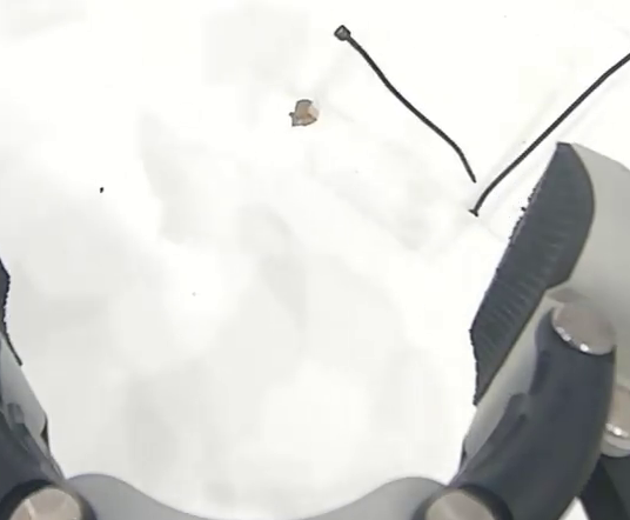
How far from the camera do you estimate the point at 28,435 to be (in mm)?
79

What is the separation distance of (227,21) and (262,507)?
0.701 feet

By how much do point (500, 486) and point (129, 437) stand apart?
0.750 ft

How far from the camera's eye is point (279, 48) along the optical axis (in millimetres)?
244

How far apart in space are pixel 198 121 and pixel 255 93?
0.029m

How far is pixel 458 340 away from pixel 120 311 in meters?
0.151

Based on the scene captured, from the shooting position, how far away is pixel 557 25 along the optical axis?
0.254 meters

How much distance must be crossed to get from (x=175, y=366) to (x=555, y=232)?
0.205 metres

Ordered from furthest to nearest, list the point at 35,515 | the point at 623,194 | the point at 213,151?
the point at 213,151
the point at 623,194
the point at 35,515

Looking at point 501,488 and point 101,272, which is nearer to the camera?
point 501,488

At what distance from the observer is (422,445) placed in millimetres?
283

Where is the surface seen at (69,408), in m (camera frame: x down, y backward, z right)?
(0.067, -0.265, -0.110)

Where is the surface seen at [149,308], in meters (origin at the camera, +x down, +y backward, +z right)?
(0.024, -0.260, -0.075)

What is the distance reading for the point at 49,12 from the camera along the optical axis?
230 millimetres

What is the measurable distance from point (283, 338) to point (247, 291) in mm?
26

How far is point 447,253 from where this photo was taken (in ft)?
0.882

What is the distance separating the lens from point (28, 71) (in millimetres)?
235

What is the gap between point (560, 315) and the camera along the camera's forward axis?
0.085 m

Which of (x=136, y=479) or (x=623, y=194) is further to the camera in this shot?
(x=136, y=479)

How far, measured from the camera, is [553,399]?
7.9 centimetres

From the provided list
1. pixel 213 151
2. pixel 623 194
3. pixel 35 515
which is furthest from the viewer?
pixel 213 151

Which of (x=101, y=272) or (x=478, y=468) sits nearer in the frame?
(x=478, y=468)

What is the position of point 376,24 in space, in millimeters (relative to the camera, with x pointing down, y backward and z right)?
(-101, -246, 26)
